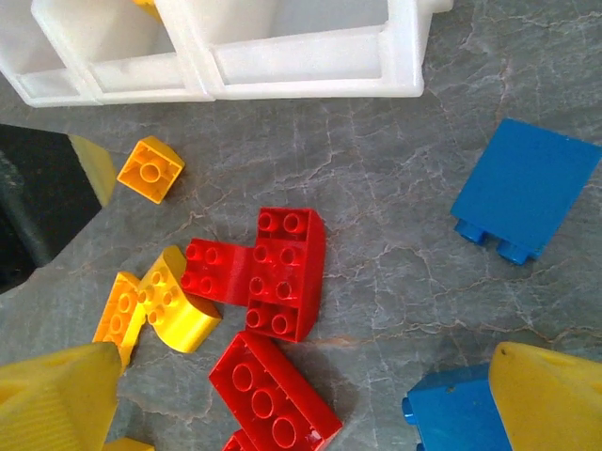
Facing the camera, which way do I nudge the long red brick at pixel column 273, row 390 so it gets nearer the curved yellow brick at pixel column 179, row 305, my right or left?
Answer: right
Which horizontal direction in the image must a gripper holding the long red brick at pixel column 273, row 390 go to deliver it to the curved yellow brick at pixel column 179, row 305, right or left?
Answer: left
